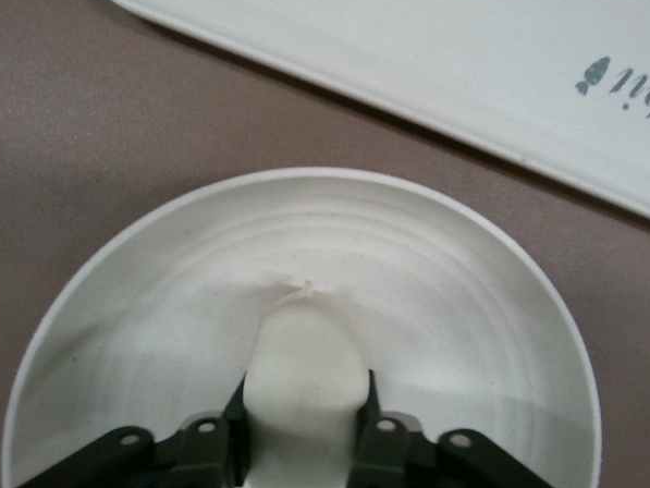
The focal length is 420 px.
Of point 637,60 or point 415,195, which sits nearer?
point 415,195

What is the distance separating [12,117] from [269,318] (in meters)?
0.114

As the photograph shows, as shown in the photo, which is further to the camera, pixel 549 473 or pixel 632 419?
pixel 632 419

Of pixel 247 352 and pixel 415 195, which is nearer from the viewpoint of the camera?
pixel 415 195

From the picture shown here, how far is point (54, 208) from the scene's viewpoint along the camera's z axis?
15.3 centimetres

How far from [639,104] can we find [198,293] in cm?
18.3

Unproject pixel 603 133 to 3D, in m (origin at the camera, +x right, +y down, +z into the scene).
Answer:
(0.108, -0.043, 0.160)

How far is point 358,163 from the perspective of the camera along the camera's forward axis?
0.520ft

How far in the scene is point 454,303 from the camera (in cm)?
15.5

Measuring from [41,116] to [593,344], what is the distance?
229 mm

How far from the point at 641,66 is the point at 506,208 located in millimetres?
74

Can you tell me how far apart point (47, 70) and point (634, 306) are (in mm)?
242

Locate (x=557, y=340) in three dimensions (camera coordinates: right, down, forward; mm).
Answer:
(84, 35, 149)

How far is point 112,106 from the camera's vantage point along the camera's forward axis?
0.497 feet

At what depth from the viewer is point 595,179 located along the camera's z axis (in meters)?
0.161

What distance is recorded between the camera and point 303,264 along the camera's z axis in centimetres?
15.4

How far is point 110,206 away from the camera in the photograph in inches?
6.07

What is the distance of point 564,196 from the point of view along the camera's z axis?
165mm

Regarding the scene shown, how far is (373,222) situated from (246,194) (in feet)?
0.147

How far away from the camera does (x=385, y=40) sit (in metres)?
0.152

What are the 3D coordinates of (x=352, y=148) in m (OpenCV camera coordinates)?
(0.010, -0.035, 0.158)
